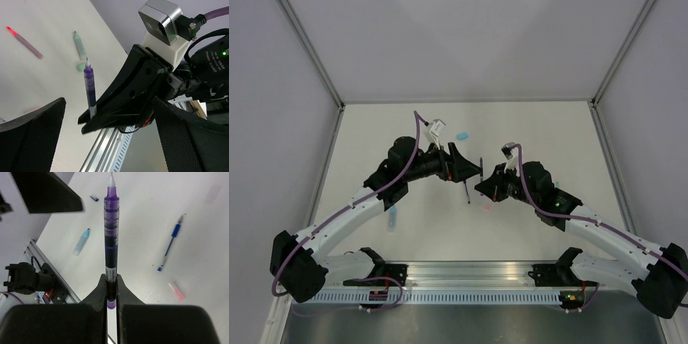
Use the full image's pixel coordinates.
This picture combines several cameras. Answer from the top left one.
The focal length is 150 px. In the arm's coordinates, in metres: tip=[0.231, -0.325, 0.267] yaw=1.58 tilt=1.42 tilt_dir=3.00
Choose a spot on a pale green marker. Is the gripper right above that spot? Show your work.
Pale green marker: at (79, 46)
Going straight down, the gripper lands at: (92, 105)
Offset right in the image ≈ 0.099 m (measured parallel to the ground, though from here the point appears left of the landing spot)
Offset up in the image ≈ 0.280 m
Image right, in the arm's axes = (cos(yaw), sin(yaw)) = (cos(1.58), sin(1.58)) = (-0.009, 1.000)
Image up, in the arm's axes = (-sin(yaw), cos(yaw)) = (-1.000, -0.009)
Move = offset right · image right + offset up · image up = 0.099 · (-0.009, 1.000) + 0.280 · (-1.000, -0.009) = (-0.281, 0.096) m
New position = tip + move = (0.231, -0.325) + (-0.281, 0.096) = (-0.050, -0.229) m
Distance to move = √((-0.281)² + 0.096²) = 0.297 m
Lined up (within 0.02 m)? 0.297 ≥ 0.02, so no
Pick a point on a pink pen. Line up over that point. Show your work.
Pink pen: at (26, 42)
Going straight down, the gripper lands at: (92, 105)
Offset right in the image ≈ -0.050 m
Offset up in the image ≈ 0.204 m
Image right, in the arm's axes = (cos(yaw), sin(yaw)) = (cos(1.58), sin(1.58)) = (-0.009, 1.000)
Image up, in the arm's axes = (-sin(yaw), cos(yaw)) = (-1.000, -0.009)
Move = offset right · image right + offset up · image up = -0.050 · (-0.009, 1.000) + 0.204 · (-1.000, -0.009) = (-0.204, -0.052) m
New position = tip + move = (0.231, -0.325) + (-0.204, -0.052) = (0.027, -0.377) m
Distance to move = √((-0.204)² + (-0.052)²) = 0.211 m
Lined up already (within 0.02 m)? 0.211 ≥ 0.02, so no
